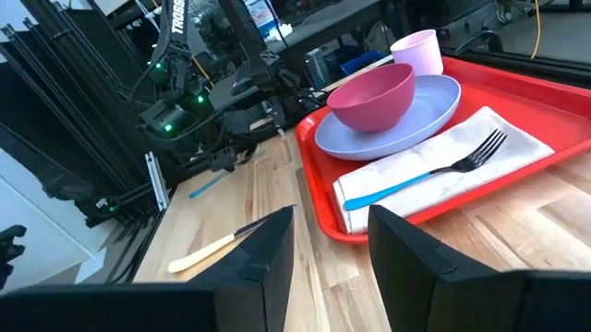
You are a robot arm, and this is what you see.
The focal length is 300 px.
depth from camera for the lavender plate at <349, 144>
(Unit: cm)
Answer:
Close to 51.8 cm.
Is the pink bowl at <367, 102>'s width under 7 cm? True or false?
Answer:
false
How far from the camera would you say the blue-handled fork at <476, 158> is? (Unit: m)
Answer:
Approximately 0.353 m.
